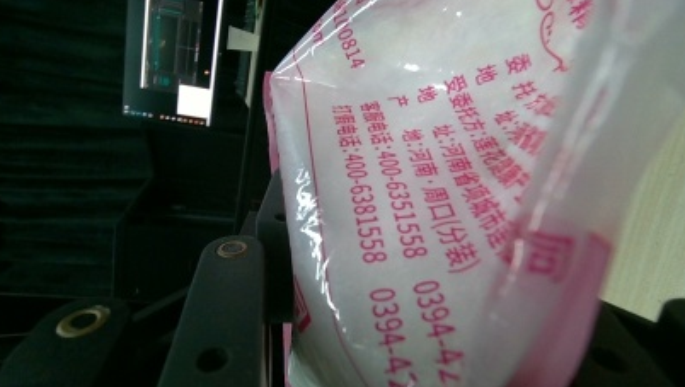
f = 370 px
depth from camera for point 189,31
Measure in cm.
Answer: 163.6 cm
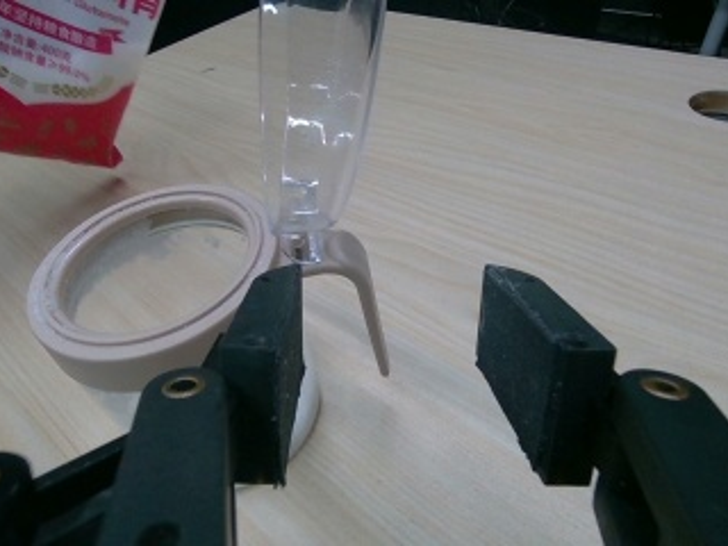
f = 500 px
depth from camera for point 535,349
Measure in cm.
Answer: 8.0 cm
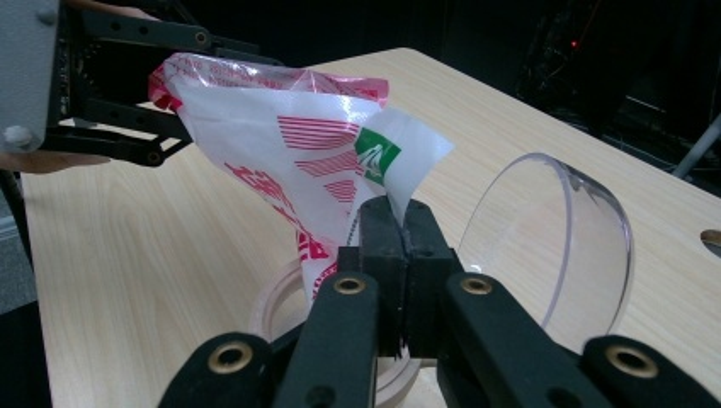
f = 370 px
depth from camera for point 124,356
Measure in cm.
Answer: 23.6 cm
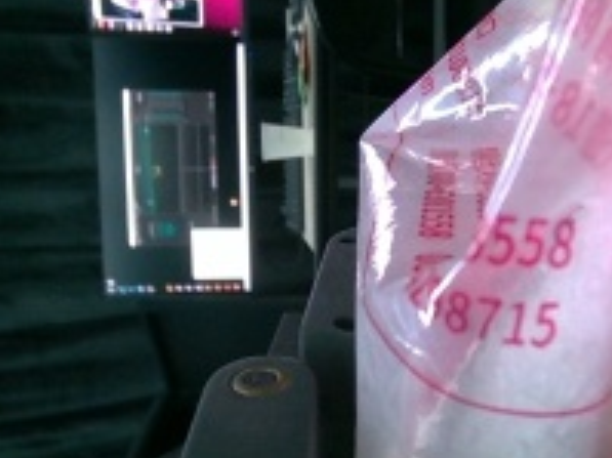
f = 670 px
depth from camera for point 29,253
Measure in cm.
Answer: 216.1 cm
